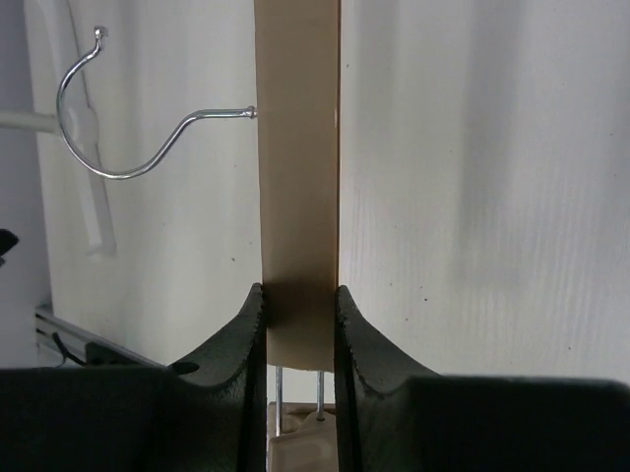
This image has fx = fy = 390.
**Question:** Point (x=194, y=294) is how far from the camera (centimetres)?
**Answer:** It's roughly 44.4 centimetres from the lens.

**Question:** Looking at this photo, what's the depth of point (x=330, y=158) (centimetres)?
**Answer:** Estimated at 13.1 centimetres.

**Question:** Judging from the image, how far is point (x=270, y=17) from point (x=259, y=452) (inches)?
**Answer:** About 5.0 inches, straight-line.

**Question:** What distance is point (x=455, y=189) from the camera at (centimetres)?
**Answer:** The camera is 26.9 centimetres from point (x=455, y=189).

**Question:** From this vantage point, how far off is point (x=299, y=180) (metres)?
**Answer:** Roughly 0.134 metres from the viewpoint.

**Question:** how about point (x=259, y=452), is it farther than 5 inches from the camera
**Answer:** No.

